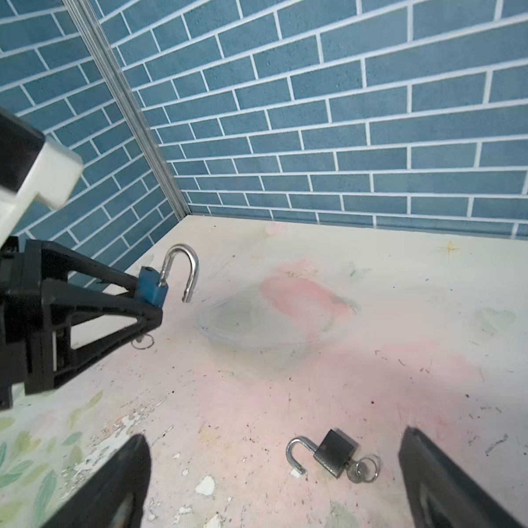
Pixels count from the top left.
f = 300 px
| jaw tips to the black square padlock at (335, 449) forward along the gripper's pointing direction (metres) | 0.131 |
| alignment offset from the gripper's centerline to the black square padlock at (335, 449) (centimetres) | right: 6.7, down: 19.2 |
